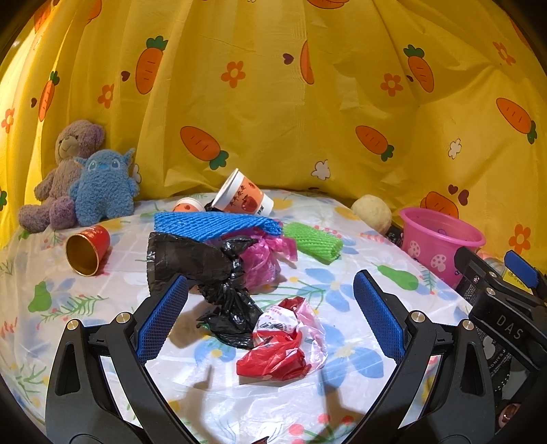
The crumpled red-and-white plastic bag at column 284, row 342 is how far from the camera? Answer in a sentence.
Its depth is about 15.2 centimeters.
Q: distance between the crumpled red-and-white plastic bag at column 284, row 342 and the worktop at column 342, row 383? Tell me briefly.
Around 8.1 centimeters.
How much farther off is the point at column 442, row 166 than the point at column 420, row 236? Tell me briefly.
15.2 centimeters more distance.
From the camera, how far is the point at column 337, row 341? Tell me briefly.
Looks like 19.6 centimeters.
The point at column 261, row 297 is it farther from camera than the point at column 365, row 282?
yes
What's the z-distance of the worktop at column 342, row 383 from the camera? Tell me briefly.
Approximately 14.5 centimeters.
